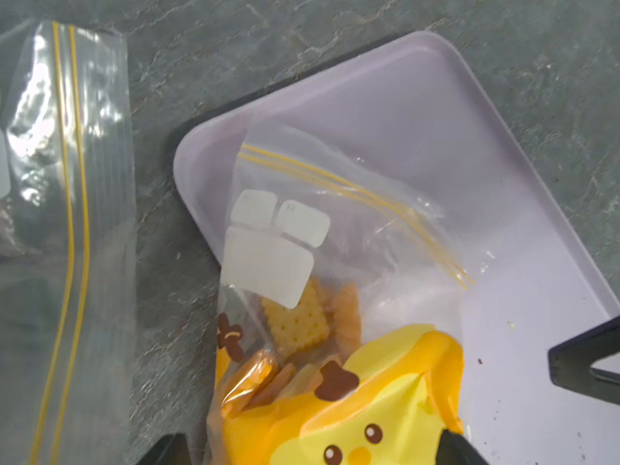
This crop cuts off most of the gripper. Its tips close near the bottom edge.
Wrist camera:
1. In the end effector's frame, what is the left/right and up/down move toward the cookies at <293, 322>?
left 8 millimeters, then down 29 millimeters
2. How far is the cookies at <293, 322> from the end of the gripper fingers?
94 millimeters
